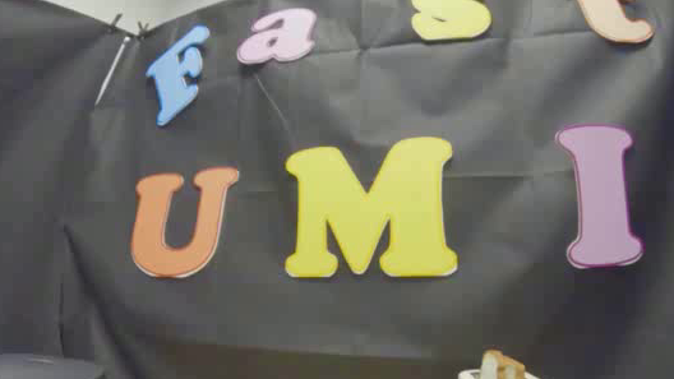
depth from camera for the spot at [628, 149]
Round it.
=> 67 cm
The spot at [148, 361] is how far from the camera? Round it.
=> 92 cm
I want the one farther from the camera, the spot at [143, 72] or the spot at [46, 264].
=> The spot at [143, 72]
Depth-wise, the spot at [573, 188] or the spot at [180, 232]: which comes first?
=> The spot at [573, 188]
i need the depth for the spot at [247, 82]
Round it.
=> 111 cm
Based on this photo, what's the distance between the spot at [247, 82] and the spot at [180, 232]? Round it.
=> 49 cm
